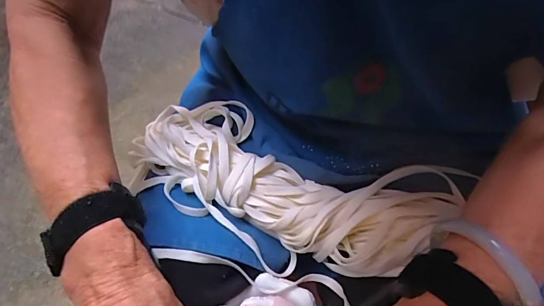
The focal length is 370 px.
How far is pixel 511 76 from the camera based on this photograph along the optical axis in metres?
0.28

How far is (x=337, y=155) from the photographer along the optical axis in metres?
0.36

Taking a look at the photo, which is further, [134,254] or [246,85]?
[246,85]

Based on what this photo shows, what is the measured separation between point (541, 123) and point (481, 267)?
116 millimetres

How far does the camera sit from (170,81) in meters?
1.08

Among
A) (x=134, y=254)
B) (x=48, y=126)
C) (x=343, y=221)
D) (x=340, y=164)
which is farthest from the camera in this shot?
(x=340, y=164)

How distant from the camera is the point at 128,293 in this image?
20.1 centimetres

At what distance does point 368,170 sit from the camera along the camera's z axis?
1.154 feet

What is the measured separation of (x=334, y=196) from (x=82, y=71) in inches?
8.77

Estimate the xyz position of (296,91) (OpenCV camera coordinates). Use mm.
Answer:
(20, -50, 302)

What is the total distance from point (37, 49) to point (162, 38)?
103.6 centimetres

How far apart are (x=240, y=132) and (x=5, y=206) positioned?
0.66 metres

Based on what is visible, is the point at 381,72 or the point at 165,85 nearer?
the point at 381,72

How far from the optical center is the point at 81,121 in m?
0.24

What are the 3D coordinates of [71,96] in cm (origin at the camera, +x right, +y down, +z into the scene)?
(-13.5, -3.8, 24.7)

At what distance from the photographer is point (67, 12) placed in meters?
0.26

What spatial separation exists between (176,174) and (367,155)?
0.599 feet

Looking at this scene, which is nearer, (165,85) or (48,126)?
(48,126)

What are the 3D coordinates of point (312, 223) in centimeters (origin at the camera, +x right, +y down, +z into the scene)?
(3.5, 6.1, 31.6)

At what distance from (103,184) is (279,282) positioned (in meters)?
0.18

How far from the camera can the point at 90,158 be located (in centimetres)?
23.5

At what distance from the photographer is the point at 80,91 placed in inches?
9.96

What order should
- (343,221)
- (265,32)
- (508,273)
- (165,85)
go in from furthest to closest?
(165,85) → (343,221) → (265,32) → (508,273)
